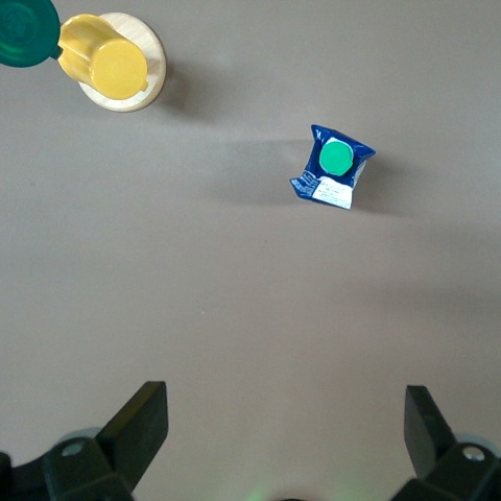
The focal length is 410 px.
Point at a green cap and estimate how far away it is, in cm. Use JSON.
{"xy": [335, 159], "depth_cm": 39.1}
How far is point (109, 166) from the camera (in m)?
0.61
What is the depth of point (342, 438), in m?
0.68
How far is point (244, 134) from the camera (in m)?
0.59
